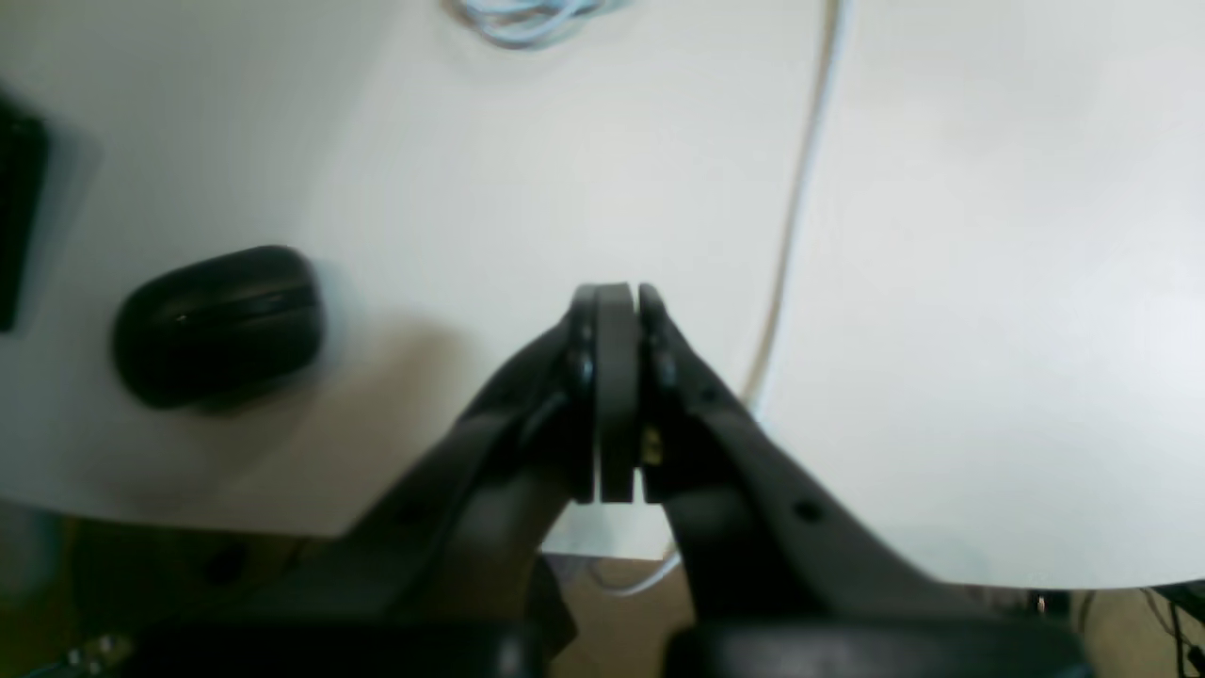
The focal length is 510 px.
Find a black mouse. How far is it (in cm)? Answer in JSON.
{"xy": [218, 324], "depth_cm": 22.6}
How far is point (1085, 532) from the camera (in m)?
0.167
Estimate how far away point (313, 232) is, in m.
0.262
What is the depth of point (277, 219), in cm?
26.8
